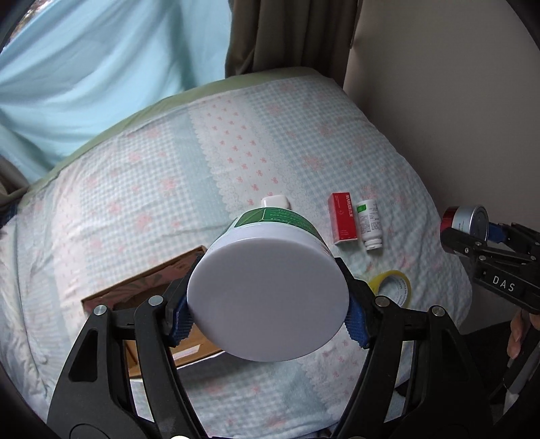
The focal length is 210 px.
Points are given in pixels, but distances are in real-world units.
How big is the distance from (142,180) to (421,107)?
873mm

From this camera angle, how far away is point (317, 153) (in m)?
0.504

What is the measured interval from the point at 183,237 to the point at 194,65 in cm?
74.0

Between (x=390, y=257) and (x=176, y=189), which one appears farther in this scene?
(x=176, y=189)

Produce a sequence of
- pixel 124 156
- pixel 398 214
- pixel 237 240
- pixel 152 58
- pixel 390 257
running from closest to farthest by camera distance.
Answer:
pixel 237 240
pixel 390 257
pixel 398 214
pixel 124 156
pixel 152 58

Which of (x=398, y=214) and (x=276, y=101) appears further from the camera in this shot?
(x=276, y=101)

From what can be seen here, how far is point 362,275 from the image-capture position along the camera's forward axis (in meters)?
0.395

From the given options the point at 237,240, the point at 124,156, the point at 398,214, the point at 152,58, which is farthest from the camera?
the point at 152,58

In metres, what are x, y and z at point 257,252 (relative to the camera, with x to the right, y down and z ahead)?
(-0.004, 0.016, 0.071)

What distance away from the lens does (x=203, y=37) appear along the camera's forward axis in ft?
1.939

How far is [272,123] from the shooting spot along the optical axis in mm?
540

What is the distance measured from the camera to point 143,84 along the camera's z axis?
633mm

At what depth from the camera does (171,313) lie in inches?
2.59

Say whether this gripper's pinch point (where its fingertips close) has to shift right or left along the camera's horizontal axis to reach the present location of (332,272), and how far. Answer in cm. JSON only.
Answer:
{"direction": "right", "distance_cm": 2.3}

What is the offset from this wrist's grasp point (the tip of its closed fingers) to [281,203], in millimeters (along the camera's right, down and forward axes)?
(26, -42, 306)

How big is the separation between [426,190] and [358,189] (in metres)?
0.247

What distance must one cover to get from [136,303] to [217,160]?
0.386 meters

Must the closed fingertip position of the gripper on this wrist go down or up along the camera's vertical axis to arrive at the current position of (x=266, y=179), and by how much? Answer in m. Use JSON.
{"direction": "up", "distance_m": 0.098}

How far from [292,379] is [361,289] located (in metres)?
0.378

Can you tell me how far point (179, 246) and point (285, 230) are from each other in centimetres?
39.2

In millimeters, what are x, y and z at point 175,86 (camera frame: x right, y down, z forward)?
(-420, -534, 740)

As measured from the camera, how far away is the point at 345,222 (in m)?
0.402

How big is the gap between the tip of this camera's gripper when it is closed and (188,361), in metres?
0.266

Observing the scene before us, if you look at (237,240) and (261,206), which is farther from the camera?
(261,206)

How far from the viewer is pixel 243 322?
7.5cm

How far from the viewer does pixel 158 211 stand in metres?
0.433

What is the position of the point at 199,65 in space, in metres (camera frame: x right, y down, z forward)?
(-0.302, -0.613, 0.706)
